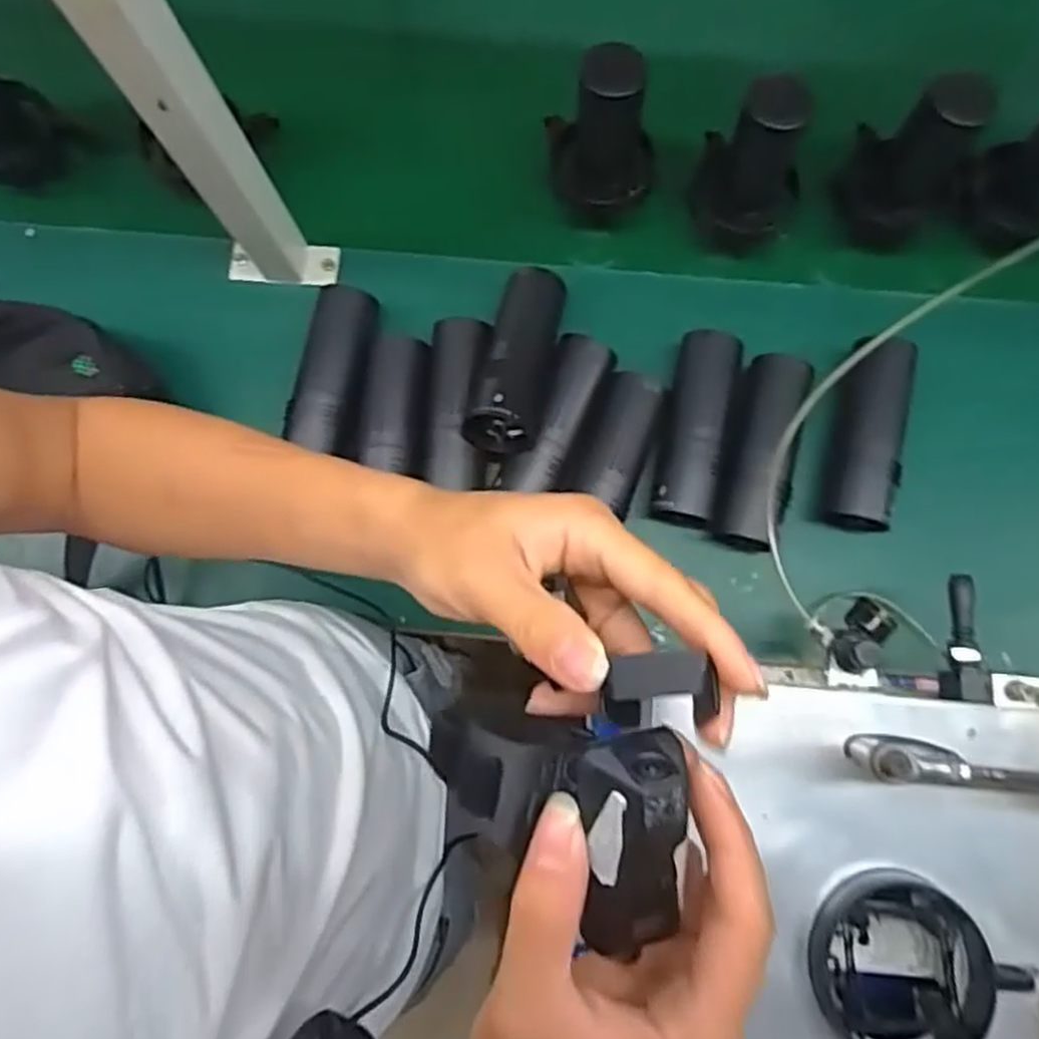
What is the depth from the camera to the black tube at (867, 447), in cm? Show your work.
Edges: (883, 343), (855, 531)
Real size parallel to the image plane ≈ 16.2 cm
Size in the image = √((883 - 855)² + (531 - 343)²) = 190 px
Focal length ≈ 760 px
Depth = focal length · real size / size in the image = 760 · 16.2 / 190 = 64.8 cm
